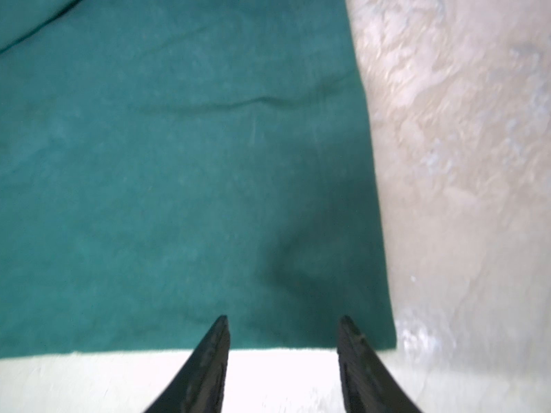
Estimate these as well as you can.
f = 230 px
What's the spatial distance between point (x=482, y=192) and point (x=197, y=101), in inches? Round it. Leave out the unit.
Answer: 6
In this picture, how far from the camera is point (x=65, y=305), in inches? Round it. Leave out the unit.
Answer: 6
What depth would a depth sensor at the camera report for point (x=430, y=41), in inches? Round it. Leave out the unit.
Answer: 4
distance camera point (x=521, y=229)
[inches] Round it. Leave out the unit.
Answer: 4
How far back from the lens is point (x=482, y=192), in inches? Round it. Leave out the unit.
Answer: 4
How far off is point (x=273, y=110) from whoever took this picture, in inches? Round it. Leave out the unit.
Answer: 5
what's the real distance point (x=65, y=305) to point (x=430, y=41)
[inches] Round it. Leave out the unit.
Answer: 10
